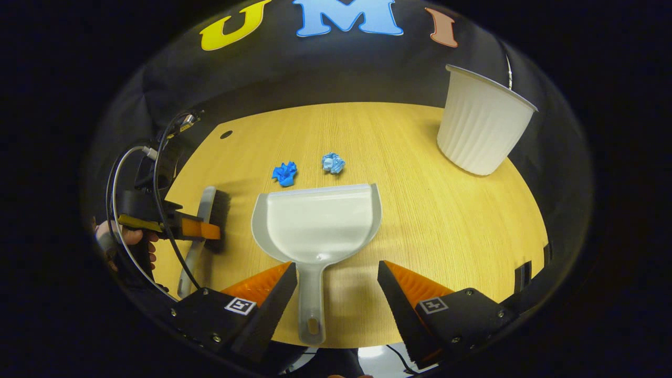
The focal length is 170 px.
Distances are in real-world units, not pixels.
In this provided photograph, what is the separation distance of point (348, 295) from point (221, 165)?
1.379 feet

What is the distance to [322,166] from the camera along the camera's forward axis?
0.320 meters

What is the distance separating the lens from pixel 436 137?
0.347 m

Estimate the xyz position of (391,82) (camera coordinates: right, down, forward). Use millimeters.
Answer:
(174, -407, 359)

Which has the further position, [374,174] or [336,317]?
[374,174]

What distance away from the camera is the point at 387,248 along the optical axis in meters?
0.230

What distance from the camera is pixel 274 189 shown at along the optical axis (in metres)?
0.300

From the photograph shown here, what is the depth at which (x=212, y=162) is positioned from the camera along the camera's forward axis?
372 mm

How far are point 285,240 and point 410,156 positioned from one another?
300 millimetres

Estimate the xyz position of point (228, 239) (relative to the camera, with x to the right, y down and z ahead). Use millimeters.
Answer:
(-179, 66, 255)

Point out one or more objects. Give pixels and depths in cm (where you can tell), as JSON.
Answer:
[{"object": "white ribbed garbage bin", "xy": [480, 126]}, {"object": "white dustpan", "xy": [320, 220], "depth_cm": 25.1}, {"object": "pale blue wad", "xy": [333, 163], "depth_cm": 29.6}, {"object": "dark blue paper wad", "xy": [284, 173], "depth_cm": 29.6}]

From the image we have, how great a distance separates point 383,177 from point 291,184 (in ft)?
0.540

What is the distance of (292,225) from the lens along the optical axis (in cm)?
25.1

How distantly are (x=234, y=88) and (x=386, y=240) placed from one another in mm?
614

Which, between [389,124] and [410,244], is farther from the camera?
[389,124]

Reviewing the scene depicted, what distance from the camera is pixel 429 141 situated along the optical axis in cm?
34.2

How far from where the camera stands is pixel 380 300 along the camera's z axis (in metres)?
0.190

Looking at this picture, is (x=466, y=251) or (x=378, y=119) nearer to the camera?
(x=466, y=251)
